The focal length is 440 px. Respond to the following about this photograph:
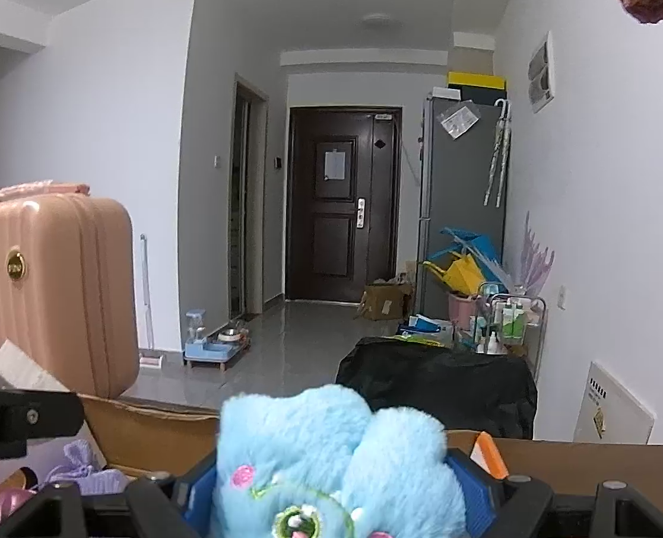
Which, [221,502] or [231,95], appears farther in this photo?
[231,95]

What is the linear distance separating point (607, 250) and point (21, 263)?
4.529ft

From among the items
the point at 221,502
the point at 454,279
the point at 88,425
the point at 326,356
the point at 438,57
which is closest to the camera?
the point at 221,502

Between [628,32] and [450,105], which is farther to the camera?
[450,105]

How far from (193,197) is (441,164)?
1.59 m

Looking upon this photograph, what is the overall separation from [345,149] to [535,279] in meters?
3.04

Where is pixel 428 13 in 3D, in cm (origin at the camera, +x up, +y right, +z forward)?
(212.3, 75.2, 311.7)

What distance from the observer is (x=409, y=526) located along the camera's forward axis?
9.4 centimetres

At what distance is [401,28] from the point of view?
3470 millimetres

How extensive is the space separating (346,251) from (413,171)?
110.0 cm

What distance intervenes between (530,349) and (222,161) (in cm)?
245.5

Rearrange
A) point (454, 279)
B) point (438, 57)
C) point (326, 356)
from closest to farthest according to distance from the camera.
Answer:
point (454, 279) < point (326, 356) < point (438, 57)

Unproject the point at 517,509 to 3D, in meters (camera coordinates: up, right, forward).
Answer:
(-0.045, 0.037, 0.071)

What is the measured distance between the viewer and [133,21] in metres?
2.45

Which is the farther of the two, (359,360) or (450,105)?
(450,105)

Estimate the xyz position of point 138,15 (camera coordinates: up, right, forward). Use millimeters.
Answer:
(1794, -1283, 2441)

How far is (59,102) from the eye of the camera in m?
2.60

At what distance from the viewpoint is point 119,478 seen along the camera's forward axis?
0.23m

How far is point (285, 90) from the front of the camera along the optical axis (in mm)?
4461

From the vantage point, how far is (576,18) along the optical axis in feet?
4.28

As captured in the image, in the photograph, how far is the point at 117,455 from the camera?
12.19 inches

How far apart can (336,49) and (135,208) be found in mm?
2683

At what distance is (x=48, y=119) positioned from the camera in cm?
263.2
